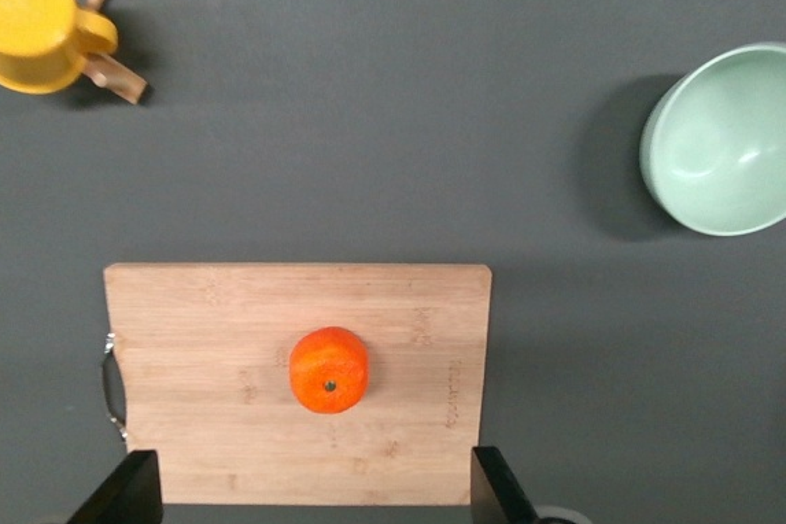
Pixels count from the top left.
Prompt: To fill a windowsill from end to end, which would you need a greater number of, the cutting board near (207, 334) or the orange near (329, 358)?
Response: The orange.

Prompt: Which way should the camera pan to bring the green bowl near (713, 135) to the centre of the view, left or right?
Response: Right.

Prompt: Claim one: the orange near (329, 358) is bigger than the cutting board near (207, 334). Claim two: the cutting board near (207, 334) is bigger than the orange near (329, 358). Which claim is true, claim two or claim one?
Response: Claim two.

